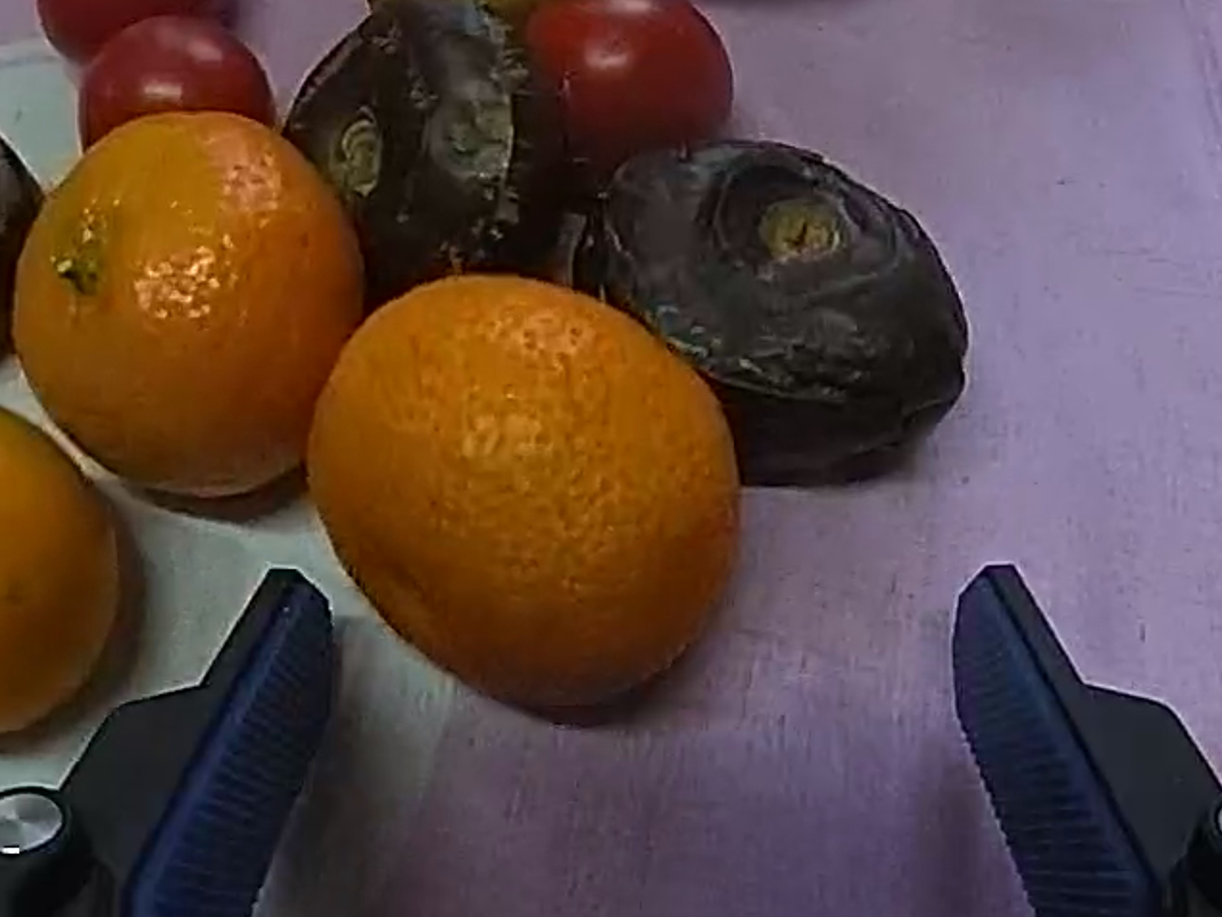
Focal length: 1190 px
1. Need depth of the smooth orange fruit at (519, 466) from the camera.
A. 2 inches
B. 7 inches
C. 4 inches
C
2. Does the smooth orange fruit at (519, 466) fit in 0.9 inches of space side to side?
A. No
B. Yes
A
